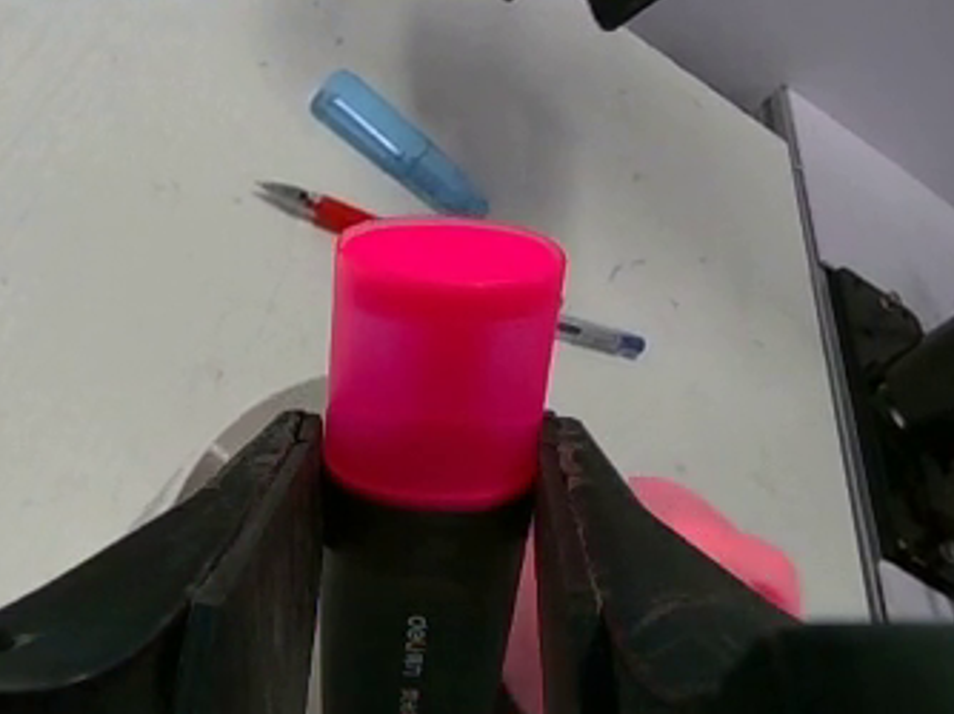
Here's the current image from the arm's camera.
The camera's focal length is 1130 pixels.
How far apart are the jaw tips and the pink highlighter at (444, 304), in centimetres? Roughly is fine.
About 3 cm
